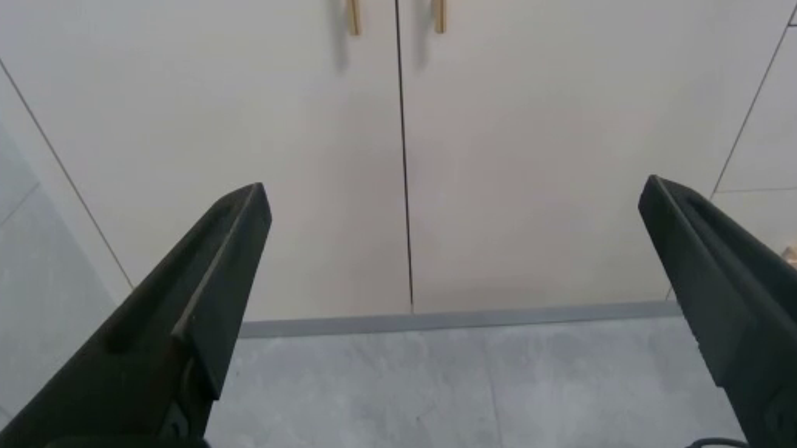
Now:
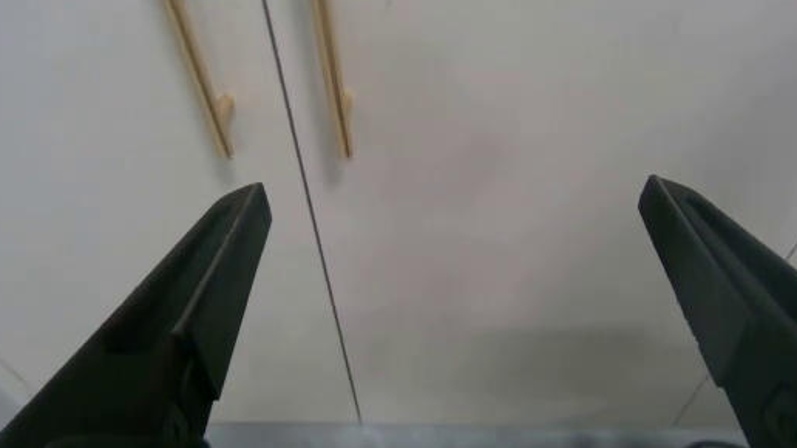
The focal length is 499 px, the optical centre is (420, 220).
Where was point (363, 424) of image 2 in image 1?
[414, 317]
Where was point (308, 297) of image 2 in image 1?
[389, 175]
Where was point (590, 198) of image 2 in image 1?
[600, 74]
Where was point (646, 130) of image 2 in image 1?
[637, 17]
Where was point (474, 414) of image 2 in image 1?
[506, 298]
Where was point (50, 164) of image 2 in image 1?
[219, 56]
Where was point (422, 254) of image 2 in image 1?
[479, 129]
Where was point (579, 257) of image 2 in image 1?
[592, 128]
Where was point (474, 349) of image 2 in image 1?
[511, 224]
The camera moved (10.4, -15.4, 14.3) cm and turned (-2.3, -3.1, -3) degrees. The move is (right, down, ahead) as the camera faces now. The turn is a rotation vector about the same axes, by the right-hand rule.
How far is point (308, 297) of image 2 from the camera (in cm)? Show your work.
Same point in image 1: (389, 175)
Lens distortion: small
Without the rotation = (389, 175) rotated by (2.3, 3.1, 3) degrees = (419, 154)
Shift in y = 154 - 297 = -143 px
Pixels from centre = 154 - 220 = -66 px
Depth = (focal length * move down - pixels from centre * move ahead) / shift = (499 * (-15.4) - (-66) * 14.3) / (-143) = (-7684.6 - (-943.8)) / (-143) = -6740.8 / (-143) = 47.1 cm
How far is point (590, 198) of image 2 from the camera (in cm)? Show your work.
Same point in image 1: (600, 74)
Lens distortion: small
Without the rotation = (600, 74) rotated by (2.3, 3.1, 3) degrees = (642, 59)
Shift in y = 59 - 198 = -139 px
Pixels from centre = 59 - 220 = -161 px
Depth = (focal length * move down - pixels from centre * move ahead) / shift = (499 * (-15.4) - (-161) * 14.3) / (-139) = (-7684.6 - (-2302.3)) / (-139) = -5382.3 / (-139) = 38.7 cm
